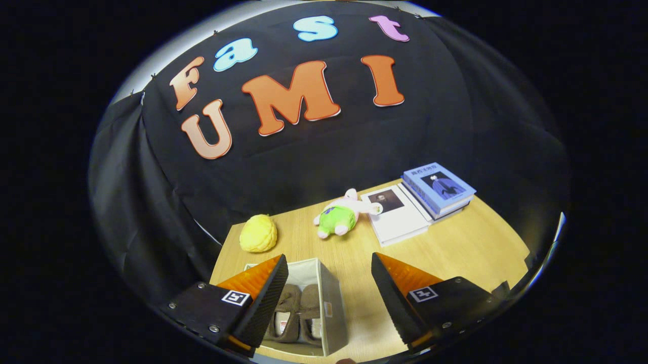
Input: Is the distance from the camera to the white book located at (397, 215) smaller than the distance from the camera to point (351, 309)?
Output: no
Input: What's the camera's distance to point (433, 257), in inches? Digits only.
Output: 14.0
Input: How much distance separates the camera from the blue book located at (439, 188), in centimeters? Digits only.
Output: 45.3
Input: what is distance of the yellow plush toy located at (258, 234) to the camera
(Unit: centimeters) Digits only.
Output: 51.7
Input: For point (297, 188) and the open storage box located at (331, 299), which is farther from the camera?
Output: point (297, 188)
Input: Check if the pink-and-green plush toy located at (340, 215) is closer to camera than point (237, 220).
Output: yes
